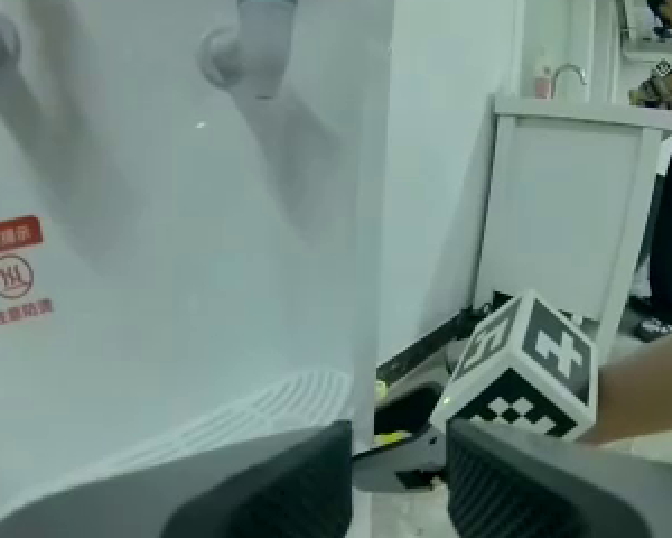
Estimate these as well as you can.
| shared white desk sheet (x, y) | not visible |
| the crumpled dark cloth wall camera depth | not in frame |
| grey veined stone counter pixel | no grey veined stone counter in view |
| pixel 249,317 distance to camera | 0.207 m |
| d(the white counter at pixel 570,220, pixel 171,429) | 1.012 m |
